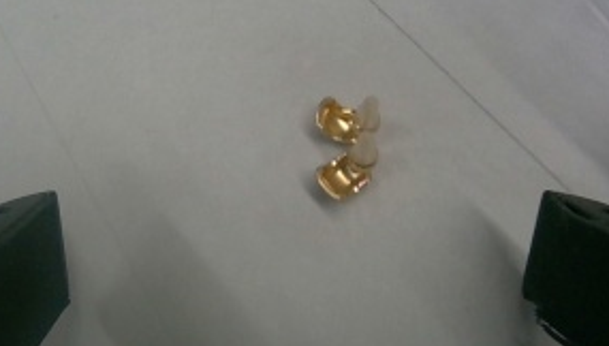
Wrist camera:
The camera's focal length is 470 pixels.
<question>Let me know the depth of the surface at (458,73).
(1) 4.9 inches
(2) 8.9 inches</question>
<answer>(1)</answer>
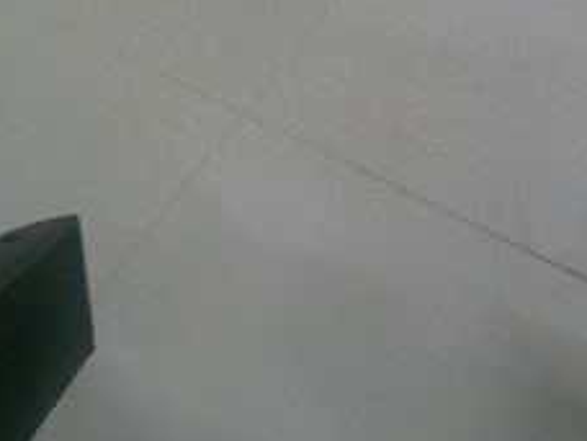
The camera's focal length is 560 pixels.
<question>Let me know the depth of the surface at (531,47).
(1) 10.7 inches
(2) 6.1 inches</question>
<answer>(2)</answer>
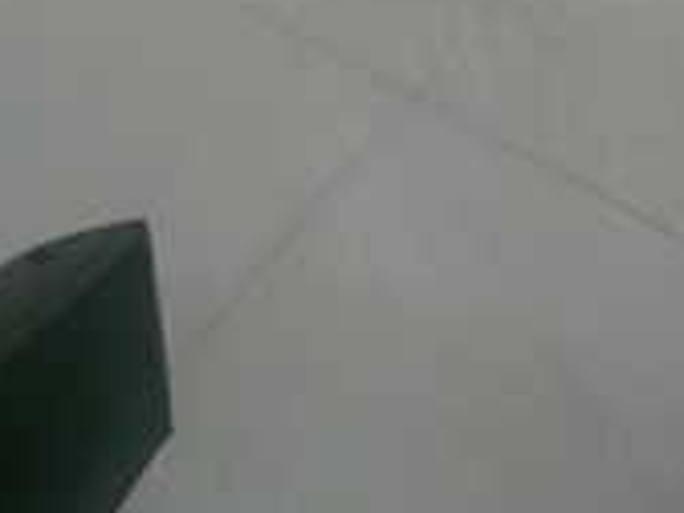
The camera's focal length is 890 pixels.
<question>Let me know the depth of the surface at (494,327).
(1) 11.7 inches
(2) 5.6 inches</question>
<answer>(2)</answer>
